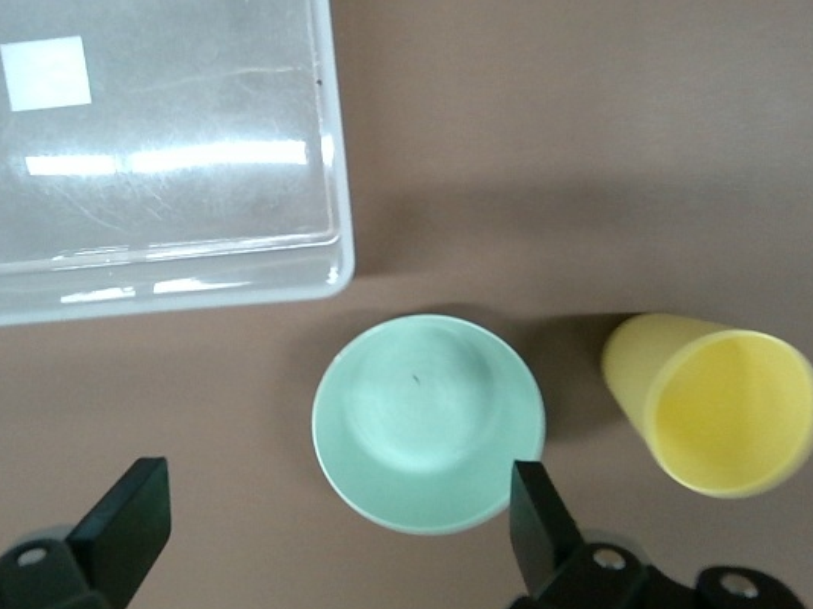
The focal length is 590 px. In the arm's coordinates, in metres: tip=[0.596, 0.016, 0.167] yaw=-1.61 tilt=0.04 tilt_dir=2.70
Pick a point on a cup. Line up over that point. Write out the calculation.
Cup: at (725, 404)
Going straight down, the gripper lands at: (361, 351)
Error right in the picture ≈ 0.193 m
Error up in the picture ≈ -0.029 m
Picture right, in the arm's axes = (cos(yaw), sin(yaw)) = (cos(-1.61), sin(-1.61)) = (-0.039, -0.999)
Picture up, in the arm's axes = (-sin(yaw), cos(yaw)) = (0.999, -0.039)
Move = error right * picture right + error up * picture up = 0.193 * (-0.039, -0.999) + (-0.029) * (0.999, -0.039) = (-0.036, -0.192) m
New position = tip + move = (0.596, 0.016) + (-0.036, -0.192) = (0.560, -0.176) m
Length of the move = sqrt((-0.036)^2 + (-0.192)^2) = 0.195 m
Lined up before the move (within 0.02 m)? 0.195 >= 0.02, so no
